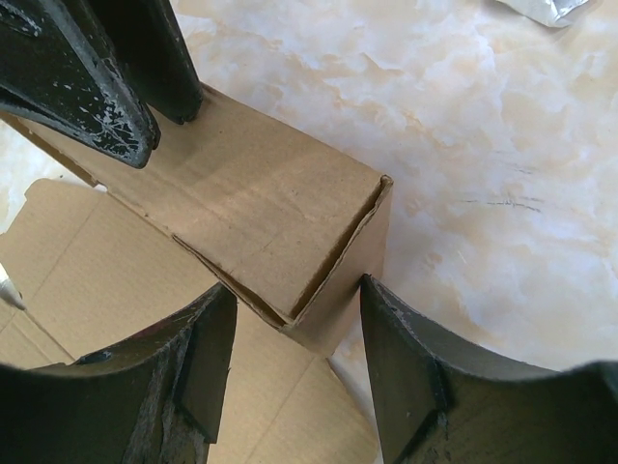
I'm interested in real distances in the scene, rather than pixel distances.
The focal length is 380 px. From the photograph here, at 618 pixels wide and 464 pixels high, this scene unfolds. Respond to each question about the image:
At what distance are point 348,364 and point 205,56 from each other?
214mm

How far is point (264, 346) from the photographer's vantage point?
0.642ft

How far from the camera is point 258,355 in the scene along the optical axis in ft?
0.640

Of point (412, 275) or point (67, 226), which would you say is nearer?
point (412, 275)

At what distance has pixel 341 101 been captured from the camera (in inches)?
8.62

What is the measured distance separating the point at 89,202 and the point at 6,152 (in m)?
0.097

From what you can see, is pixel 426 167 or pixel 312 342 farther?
pixel 426 167

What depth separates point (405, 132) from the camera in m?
0.205

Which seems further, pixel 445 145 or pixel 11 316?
pixel 11 316

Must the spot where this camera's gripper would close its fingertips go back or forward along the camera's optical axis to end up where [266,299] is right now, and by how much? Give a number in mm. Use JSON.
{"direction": "back", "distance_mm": 45}

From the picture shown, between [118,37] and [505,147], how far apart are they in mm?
176

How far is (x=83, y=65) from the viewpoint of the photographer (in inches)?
3.45

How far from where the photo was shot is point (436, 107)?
0.204m

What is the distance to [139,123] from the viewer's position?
0.320 feet

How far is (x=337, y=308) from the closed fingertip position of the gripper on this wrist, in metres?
0.020

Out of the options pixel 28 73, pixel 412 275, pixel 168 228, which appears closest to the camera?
pixel 28 73

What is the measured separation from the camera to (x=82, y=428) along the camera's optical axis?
0.163 ft

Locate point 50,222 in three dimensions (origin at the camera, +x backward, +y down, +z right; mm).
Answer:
(-250, -8, -173)

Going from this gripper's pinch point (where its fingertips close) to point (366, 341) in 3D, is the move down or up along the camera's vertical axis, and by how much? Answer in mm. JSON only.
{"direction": "down", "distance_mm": 18}

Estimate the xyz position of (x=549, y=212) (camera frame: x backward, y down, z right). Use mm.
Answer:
(-178, -11, 115)

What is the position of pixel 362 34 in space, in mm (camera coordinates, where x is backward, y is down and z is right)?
(-226, -121, 32)

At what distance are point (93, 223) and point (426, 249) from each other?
205 mm

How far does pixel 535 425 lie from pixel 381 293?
0.260 feet

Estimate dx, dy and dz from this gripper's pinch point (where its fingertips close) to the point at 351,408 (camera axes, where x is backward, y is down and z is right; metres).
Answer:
(-0.029, 0.062, 0.024)

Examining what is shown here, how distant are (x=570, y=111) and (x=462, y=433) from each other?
190 millimetres

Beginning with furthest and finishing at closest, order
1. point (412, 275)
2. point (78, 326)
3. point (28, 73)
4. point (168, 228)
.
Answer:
1. point (78, 326)
2. point (412, 275)
3. point (168, 228)
4. point (28, 73)

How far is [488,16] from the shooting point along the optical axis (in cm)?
20.8
